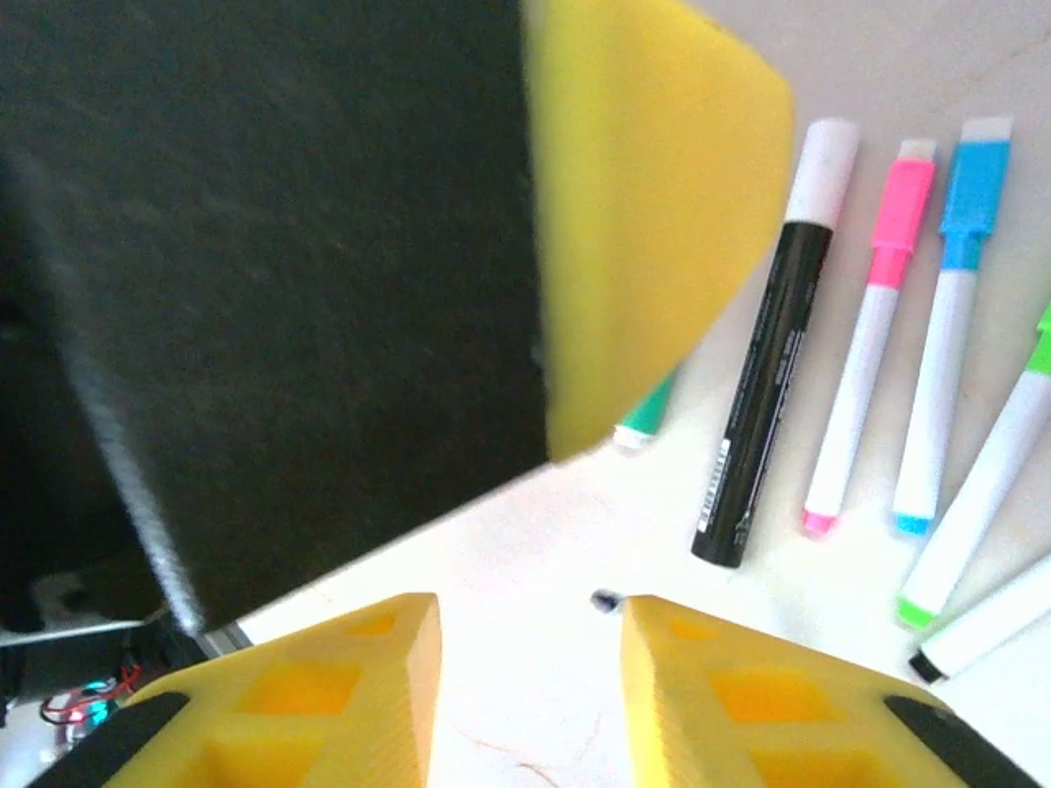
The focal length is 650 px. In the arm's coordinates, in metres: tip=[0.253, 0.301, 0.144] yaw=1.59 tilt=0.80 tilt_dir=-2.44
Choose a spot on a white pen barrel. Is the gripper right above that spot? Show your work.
White pen barrel: at (940, 567)
Spot straight below the gripper: (746, 549)
Gap right in the image ≈ 0.050 m
Gap up in the image ≈ -0.002 m
Image right, in the arm's axes = (cos(yaw), sin(yaw)) = (cos(1.59), sin(1.59)) = (-0.019, 1.000)
Image up, in the arm's axes = (-sin(yaw), cos(yaw)) = (-1.000, -0.019)
Move = gap right · image right + gap up · image up = 0.050 · (-0.019, 1.000) + (-0.002) · (-1.000, -0.019) = (0.001, 0.050) m
Goal = tip + move = (0.253, 0.301) + (0.001, 0.050) = (0.254, 0.351) m
Length of the move = √(0.001² + 0.050²) = 0.050 m
Lined up (within 0.02 m)? 0.050 ≥ 0.02, so no
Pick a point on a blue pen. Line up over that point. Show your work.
Blue pen: at (979, 160)
Spot straight below the gripper: (746, 549)
Gap right in the image ≈ 0.065 m
Gap up in the image ≈ 0.105 m
Image right, in the arm's axes = (cos(yaw), sin(yaw)) = (cos(1.59), sin(1.59)) = (-0.019, 1.000)
Image up, in the arm's axes = (-sin(yaw), cos(yaw)) = (-1.000, -0.019)
Move = gap right · image right + gap up · image up = 0.065 · (-0.019, 1.000) + 0.105 · (-1.000, -0.019) = (-0.106, 0.063) m
Goal = tip + move = (0.253, 0.301) + (-0.106, 0.063) = (0.147, 0.364) m
Length of the move = √((-0.106)² + 0.063²) = 0.123 m
Lined up before the move (within 0.02 m)? 0.123 ≥ 0.02, so no
